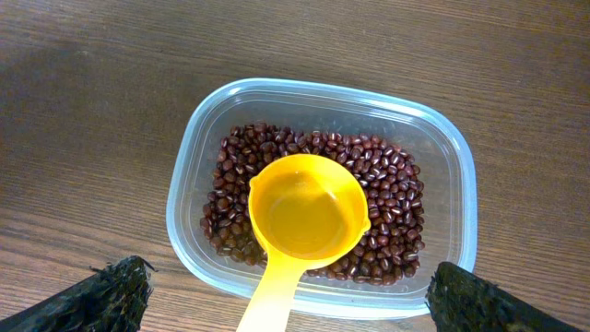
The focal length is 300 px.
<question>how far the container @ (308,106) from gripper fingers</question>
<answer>I'd put it at 11.0 cm.</answer>
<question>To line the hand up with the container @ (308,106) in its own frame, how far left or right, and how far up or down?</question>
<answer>You'd move 0.9 cm right and 2.9 cm up.</answer>
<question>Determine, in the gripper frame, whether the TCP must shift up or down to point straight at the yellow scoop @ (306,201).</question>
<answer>Move down.</answer>
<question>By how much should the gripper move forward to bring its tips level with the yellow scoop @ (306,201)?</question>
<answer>Roughly 8.0 cm.</answer>
